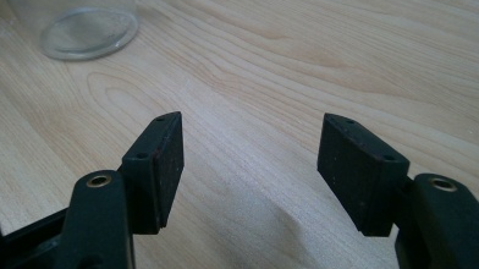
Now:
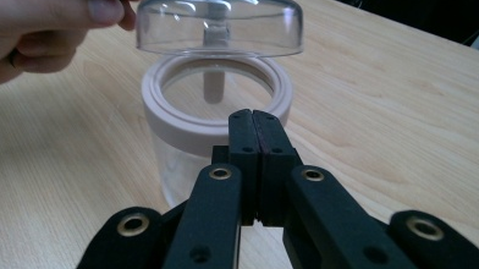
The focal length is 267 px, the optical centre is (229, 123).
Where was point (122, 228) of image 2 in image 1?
on the gripper
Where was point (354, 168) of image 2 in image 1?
[288, 57]
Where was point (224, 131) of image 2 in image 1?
moved
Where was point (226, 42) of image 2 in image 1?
out of view
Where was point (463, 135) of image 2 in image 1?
[410, 19]
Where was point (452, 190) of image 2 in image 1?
[393, 68]
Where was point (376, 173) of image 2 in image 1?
[312, 60]
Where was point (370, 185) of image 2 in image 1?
[304, 71]
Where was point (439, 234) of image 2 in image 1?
on the gripper
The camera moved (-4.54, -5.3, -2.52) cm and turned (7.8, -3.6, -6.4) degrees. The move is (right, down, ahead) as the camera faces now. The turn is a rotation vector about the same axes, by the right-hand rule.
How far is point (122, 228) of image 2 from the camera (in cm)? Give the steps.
Match in image 1: it moves with the camera, so can't triangulate
Depth by eye ≈ 5.5 cm
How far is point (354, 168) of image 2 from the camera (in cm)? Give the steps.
Match in image 1: (288, 57)
Lens distortion: small
Without the rotation = (288, 57) rotated by (-7.8, 3.6, 6.4) degrees = (309, 102)
Disparity in y = 102 − 168 = -66 px
Pixels from centre = 102 − 123 = -21 px
Depth = (focal length × move down − pixels from centre × move ahead) / disparity = (267 × (-5.3) − (-21) × (-2.52)) / (-66) = (-1415.1 − 52.92) / (-66) = -1468.02 / (-66) = 22.2 cm
